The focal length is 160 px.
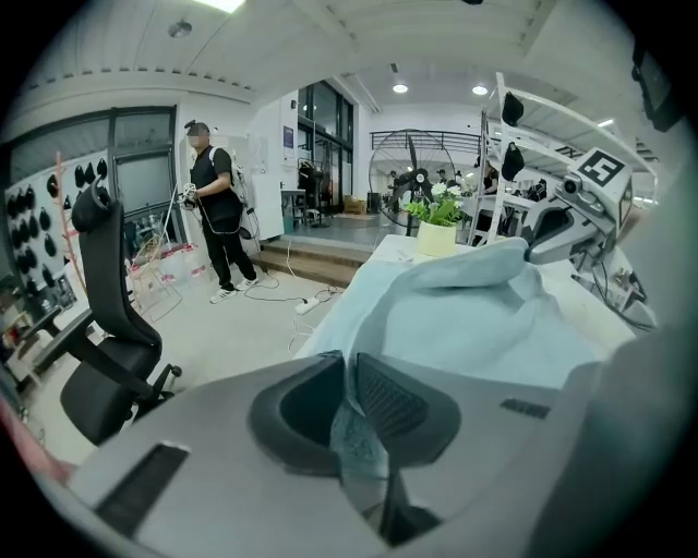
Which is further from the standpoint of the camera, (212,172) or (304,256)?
(304,256)

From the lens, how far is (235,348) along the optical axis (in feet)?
3.142

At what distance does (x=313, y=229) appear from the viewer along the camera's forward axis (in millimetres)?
3114

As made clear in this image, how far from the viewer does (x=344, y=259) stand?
1.973m

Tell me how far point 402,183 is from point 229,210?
1474 mm

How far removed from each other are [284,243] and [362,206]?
3854 mm

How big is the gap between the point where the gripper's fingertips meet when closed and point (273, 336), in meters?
1.194

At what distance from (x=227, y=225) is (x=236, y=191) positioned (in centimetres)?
31.5

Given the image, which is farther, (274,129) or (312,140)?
(312,140)

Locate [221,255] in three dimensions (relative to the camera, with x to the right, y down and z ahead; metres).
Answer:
(-1.244, -0.192, 1.392)

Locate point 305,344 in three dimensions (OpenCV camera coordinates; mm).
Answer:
(-41, 69, 152)

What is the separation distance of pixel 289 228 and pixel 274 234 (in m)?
0.366

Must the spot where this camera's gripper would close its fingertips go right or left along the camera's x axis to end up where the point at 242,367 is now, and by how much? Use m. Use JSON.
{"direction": "left", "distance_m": 0.659}

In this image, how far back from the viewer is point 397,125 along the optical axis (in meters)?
4.963

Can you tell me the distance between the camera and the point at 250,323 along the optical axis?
46.72 inches

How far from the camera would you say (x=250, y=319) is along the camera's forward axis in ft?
4.012

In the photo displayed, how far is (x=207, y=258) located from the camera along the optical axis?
5.526ft

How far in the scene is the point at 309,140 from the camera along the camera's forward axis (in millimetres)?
3570

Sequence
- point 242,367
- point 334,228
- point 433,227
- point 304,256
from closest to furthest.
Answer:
point 433,227
point 242,367
point 304,256
point 334,228

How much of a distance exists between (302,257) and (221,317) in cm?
125.3

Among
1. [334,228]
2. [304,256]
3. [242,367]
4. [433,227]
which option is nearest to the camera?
[433,227]

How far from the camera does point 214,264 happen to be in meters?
1.365

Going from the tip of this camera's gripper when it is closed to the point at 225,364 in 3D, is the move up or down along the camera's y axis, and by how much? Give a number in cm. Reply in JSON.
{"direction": "down", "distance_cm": 52.2}

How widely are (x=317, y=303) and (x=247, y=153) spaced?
90.85 inches

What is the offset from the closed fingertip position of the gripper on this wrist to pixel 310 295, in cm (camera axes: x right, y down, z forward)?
(-37.2, 15.0, 145.5)

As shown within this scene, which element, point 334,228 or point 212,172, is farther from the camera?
point 334,228

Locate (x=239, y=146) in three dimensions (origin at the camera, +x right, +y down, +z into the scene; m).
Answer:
(-1.468, -1.743, 1.645)
